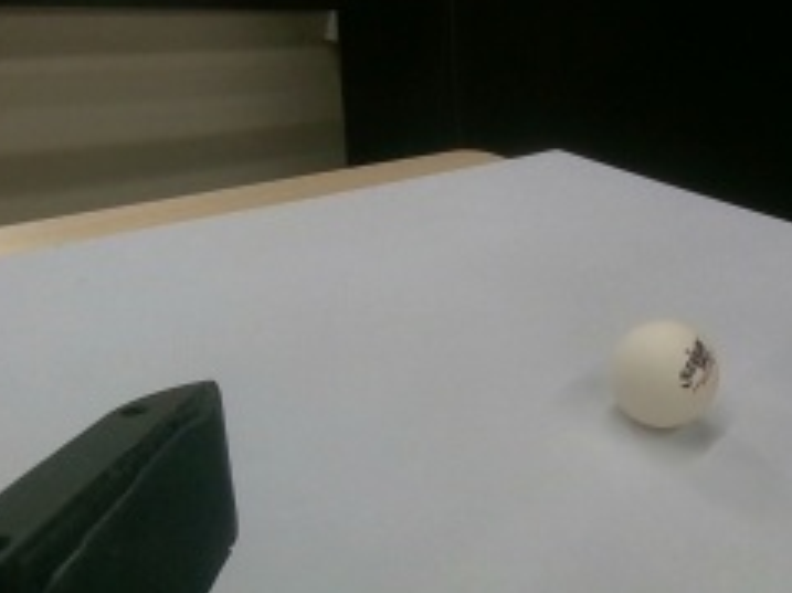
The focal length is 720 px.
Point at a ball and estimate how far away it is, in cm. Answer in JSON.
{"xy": [664, 372], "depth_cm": 24.9}
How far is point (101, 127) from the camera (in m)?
1.383
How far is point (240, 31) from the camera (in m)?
1.508
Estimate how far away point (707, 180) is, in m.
0.968
